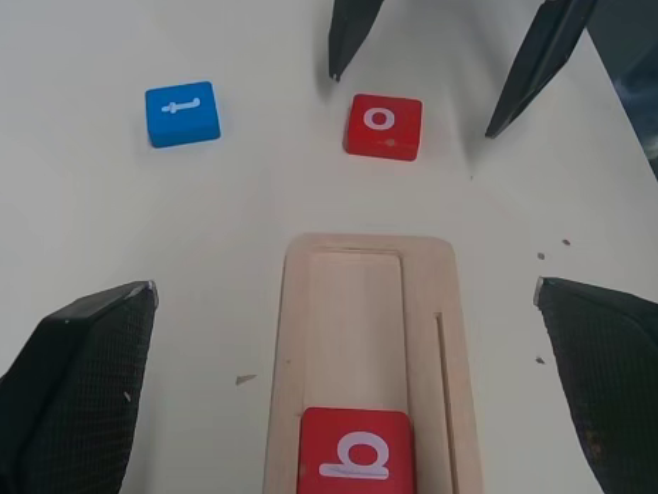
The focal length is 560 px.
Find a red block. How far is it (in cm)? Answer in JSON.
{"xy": [355, 474], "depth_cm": 14.1}
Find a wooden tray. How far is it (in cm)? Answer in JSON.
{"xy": [370, 328], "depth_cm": 17.1}
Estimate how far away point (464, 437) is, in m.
0.150
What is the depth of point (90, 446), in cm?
7.2
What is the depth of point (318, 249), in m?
0.187
